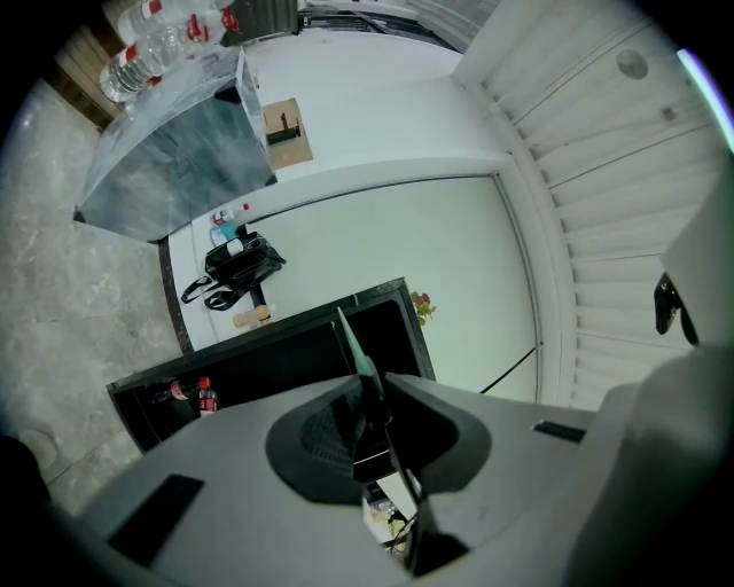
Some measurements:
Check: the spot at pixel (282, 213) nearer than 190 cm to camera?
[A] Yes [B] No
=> A
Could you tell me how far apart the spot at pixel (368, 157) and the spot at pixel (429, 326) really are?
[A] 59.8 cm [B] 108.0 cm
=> B
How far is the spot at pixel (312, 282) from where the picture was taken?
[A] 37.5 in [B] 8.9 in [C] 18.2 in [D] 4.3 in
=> A
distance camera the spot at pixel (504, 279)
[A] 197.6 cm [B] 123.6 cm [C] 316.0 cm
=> B
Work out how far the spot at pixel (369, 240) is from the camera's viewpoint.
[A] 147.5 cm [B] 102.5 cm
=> B
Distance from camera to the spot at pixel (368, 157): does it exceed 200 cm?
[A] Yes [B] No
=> B
